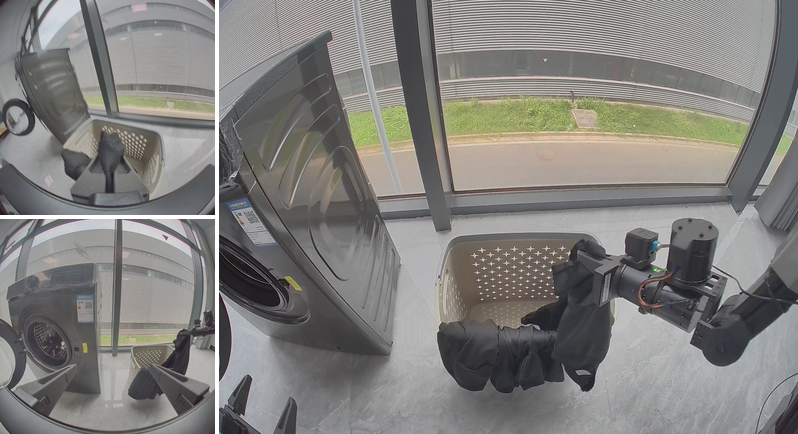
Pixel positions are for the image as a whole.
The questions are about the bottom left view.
how far away is the surface at column 135, row 391 from the surface at column 137, row 309
Give it in millimetres.
approximately 872 mm
Give me the range from the camera to the surface at column 124, row 306. Give it in millimetres.
approximately 943 mm
When you look at this picture and think about how far things are from the camera, which would you say is nearer, the surface at column 70, row 301 or the surface at column 135, row 329?
the surface at column 70, row 301
Which lies at a shorter distance from the camera: the surface at column 137, row 309 or the surface at column 135, row 391?
the surface at column 135, row 391
